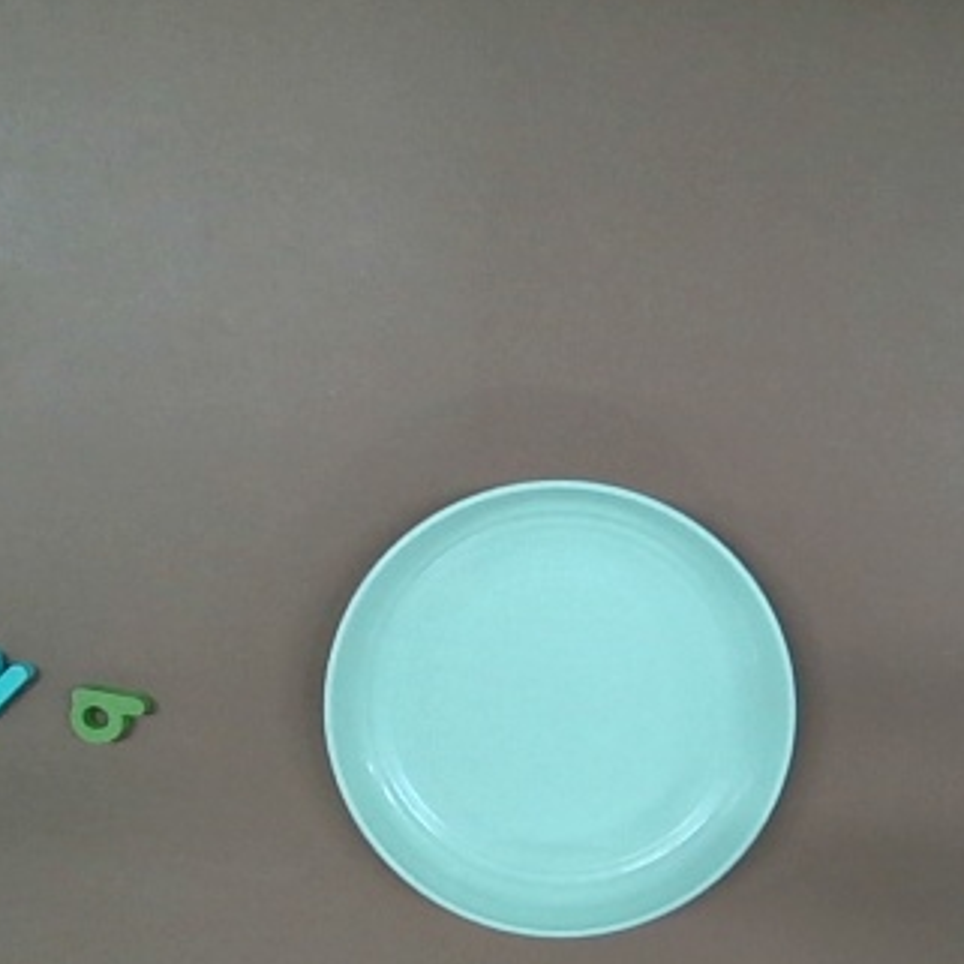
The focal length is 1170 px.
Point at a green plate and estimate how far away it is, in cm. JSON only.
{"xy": [563, 707], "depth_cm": 51.2}
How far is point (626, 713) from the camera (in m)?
0.51
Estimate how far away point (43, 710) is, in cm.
52.0
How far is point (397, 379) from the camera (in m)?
0.49
